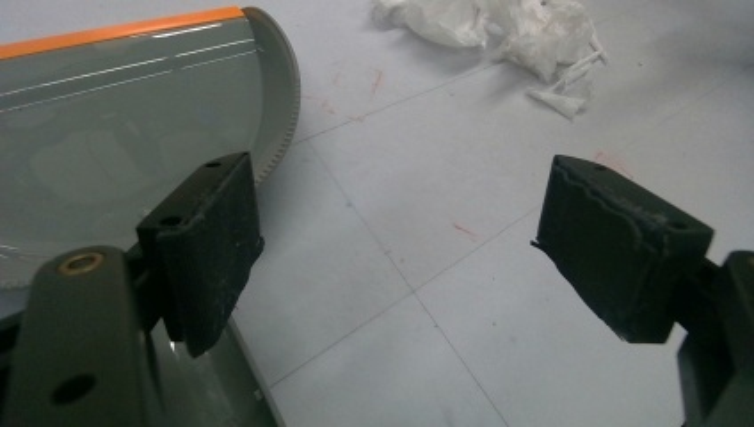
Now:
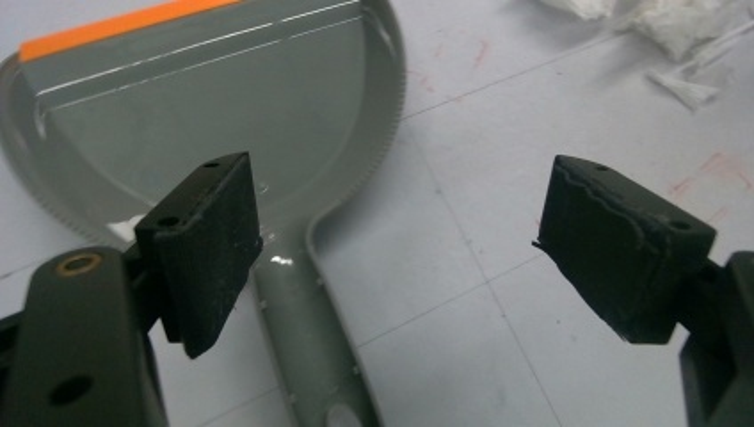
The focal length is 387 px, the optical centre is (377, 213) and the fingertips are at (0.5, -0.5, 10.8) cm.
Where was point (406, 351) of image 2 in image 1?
[331, 382]
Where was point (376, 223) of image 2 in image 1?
[284, 242]
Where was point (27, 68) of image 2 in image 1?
out of view
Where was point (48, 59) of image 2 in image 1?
out of view
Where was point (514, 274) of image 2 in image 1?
[440, 280]
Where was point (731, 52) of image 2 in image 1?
[587, 73]
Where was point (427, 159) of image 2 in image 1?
[334, 174]
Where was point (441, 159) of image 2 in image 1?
[349, 173]
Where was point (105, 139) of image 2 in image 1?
out of view
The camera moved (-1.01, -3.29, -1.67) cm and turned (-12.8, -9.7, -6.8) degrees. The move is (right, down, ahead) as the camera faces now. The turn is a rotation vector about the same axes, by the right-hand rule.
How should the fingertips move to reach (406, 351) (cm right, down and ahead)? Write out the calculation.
Same point in image 1: (331, 382)
Lens distortion: small
With the camera's turn undone = (331, 382) rotated by (12.8, 9.7, 6.8) degrees = (384, 284)
Disparity in y = 284 - 351 = -67 px
Pixels from centre = 284 - 213 = 71 px
Depth = (focal length * move down - pixels from centre * move ahead) / disparity = (387 * (-3.29) - 71 * (-1.67)) / (-67) = (-1273.23 - (-118.57)) / (-67) = -1154.66 / (-67) = 17.2 cm
Right of the camera = (x - centre x) * depth / focal length = (406 - 377) * 17.2 / 387 = 1.3 cm
Down from the camera = (y - centre y) * depth / focal length = (351 - 213) * 17.2 / 387 = 6.1 cm
Offset = (right, down, depth) - fingertips = (1.3, 6.1, 17.2) - (0.5, -0.5, 10.8) = (0.8, 6.6, 6.4) cm
Between the fingers? no
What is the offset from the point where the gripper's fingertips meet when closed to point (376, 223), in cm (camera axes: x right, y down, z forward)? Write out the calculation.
Same point in image 1: (284, 242)
Lens distortion: small
With the camera's turn undone = (284, 242) rotated by (12.8, 9.7, 6.8) degrees = (353, 148)
Disparity in y = 148 - 223 = -75 px
Pixels from centre = 148 - 213 = -65 px
Depth = (focal length * move down - pixels from centre * move ahead) / disparity = (387 * (-3.29) - (-65) * (-1.67)) / (-75) = (-1273.23 - 108.55) / (-75) = -1381.78 / (-75) = 18.4 cm
Right of the camera = (x - centre x) * depth / focal length = (376 - 377) * 18.4 / 387 = 0.0 cm
Down from the camera = (y - centre y) * depth / focal length = (223 - 213) * 18.4 / 387 = 0.5 cm
Offset = (right, down, depth) - fingertips = (0.0, 0.5, 18.4) - (0.5, -0.5, 10.8) = (-0.5, 1.0, 7.6) cm
Between the fingers? no
